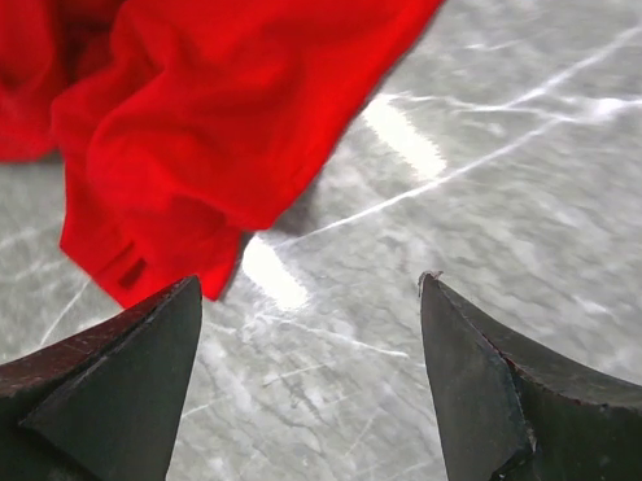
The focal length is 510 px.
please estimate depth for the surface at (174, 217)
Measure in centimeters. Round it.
29 centimetres, roughly.
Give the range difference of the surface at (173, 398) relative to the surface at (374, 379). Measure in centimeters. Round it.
Estimated -17 centimetres.
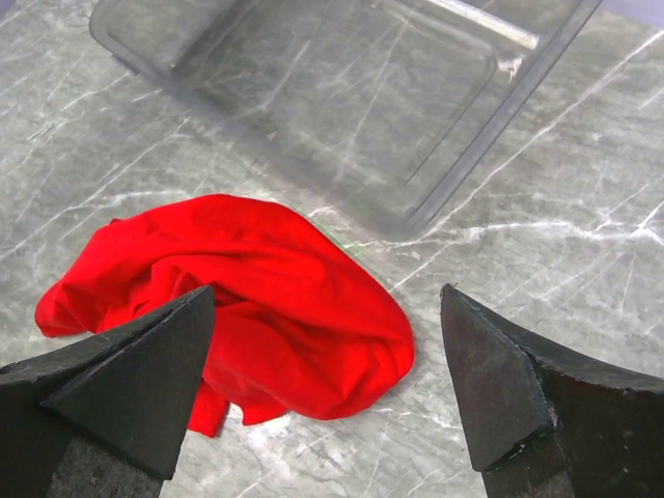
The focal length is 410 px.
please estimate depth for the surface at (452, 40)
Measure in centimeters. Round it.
43 centimetres, roughly.
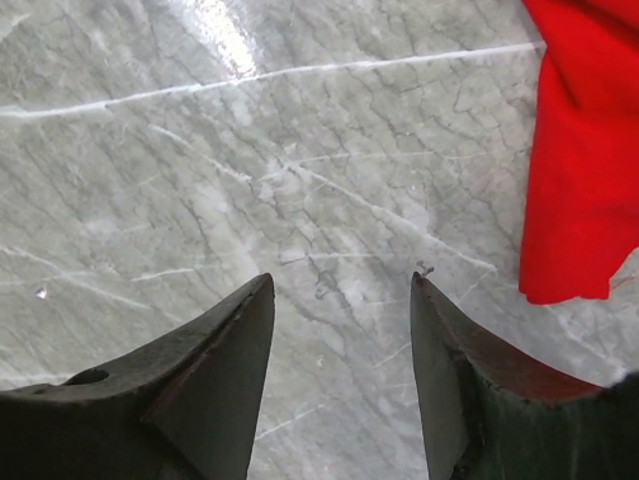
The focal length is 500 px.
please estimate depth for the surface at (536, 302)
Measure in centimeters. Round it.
19 centimetres, roughly.
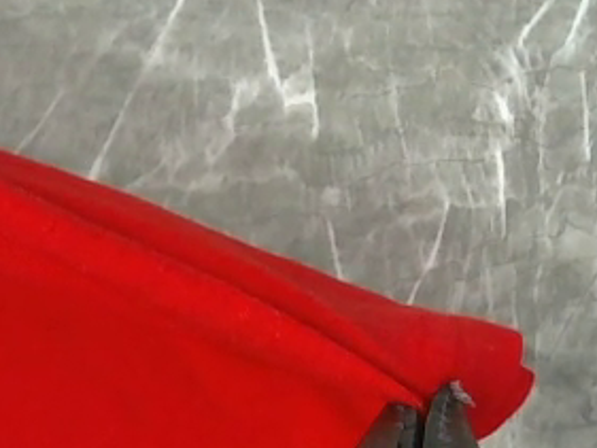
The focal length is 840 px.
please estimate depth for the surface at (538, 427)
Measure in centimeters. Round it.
21 centimetres, roughly.
